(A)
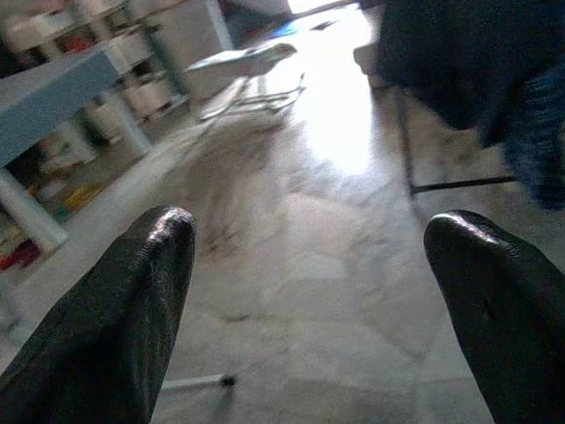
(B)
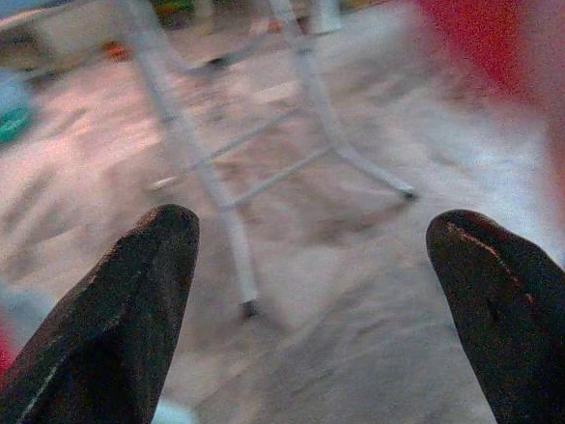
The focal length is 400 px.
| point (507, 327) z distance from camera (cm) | 6.8 |
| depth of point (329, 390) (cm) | 76.1 |
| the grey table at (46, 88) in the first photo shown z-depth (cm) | 43.4 |
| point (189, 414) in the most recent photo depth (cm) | 78.1 |
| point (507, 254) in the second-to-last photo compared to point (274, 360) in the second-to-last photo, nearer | point (507, 254) in the second-to-last photo |
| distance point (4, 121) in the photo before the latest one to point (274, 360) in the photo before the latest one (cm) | 69.4 |
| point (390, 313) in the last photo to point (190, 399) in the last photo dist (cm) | 44.1 |
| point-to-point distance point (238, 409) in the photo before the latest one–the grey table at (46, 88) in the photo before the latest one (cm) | 69.9 |
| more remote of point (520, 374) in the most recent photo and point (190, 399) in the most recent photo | point (190, 399) in the most recent photo |
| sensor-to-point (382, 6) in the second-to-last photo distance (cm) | 53.6 |
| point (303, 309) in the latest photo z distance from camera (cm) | 85.6 |
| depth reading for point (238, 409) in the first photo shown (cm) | 83.2 |
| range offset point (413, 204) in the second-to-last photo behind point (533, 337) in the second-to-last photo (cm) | 105.2 |
